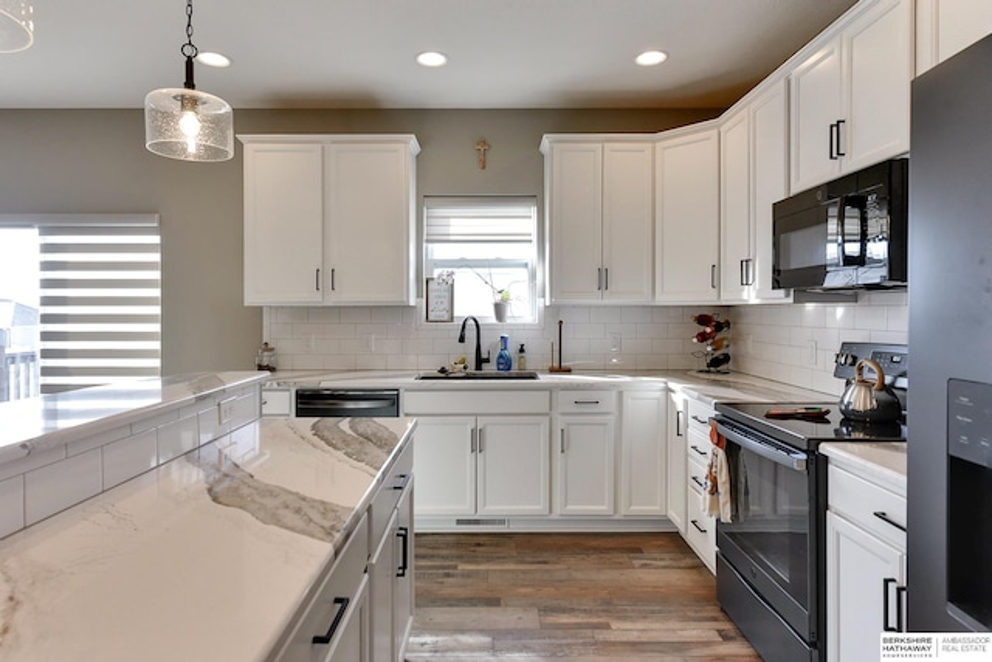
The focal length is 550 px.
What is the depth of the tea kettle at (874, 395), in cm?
186.5
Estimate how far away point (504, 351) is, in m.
3.633
